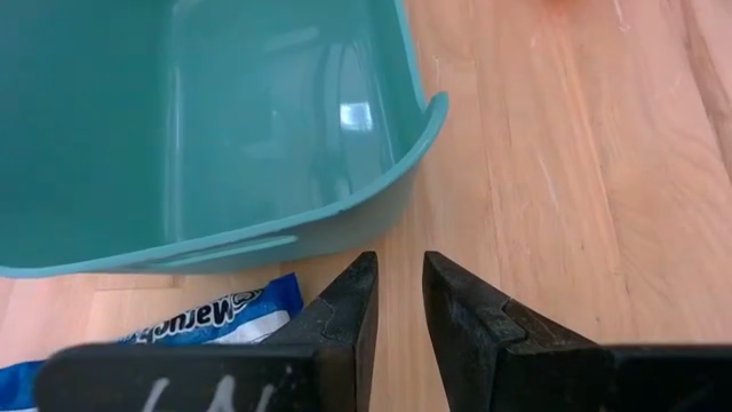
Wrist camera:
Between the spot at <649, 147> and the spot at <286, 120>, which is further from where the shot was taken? spot at <286, 120>
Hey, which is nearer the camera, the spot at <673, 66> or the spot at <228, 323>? spot at <228, 323>
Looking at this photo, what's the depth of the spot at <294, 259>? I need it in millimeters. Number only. 164
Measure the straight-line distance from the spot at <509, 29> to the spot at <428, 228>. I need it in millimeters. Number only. 113
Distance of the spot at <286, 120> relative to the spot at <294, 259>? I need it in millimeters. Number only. 72
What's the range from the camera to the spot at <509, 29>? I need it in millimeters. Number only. 187
